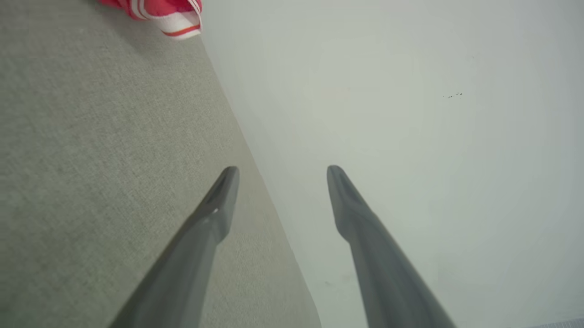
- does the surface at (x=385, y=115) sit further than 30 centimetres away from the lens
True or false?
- True
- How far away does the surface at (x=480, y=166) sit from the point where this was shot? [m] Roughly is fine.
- Close to 0.64 metres.
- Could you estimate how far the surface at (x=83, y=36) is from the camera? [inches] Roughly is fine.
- Approximately 6 inches.
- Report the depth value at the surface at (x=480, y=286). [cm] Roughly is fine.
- I'd say 76 centimetres.
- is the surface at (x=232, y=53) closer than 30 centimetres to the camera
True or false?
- False
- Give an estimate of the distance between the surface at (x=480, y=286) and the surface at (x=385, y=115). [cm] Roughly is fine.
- Looks like 74 centimetres.
